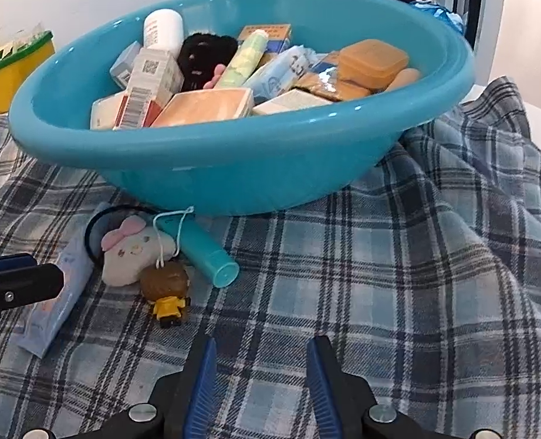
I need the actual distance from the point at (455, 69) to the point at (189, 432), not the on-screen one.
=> Around 208 mm.
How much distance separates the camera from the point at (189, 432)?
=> About 70 mm from the camera.
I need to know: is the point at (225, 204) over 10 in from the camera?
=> no
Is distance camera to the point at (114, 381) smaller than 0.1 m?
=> no
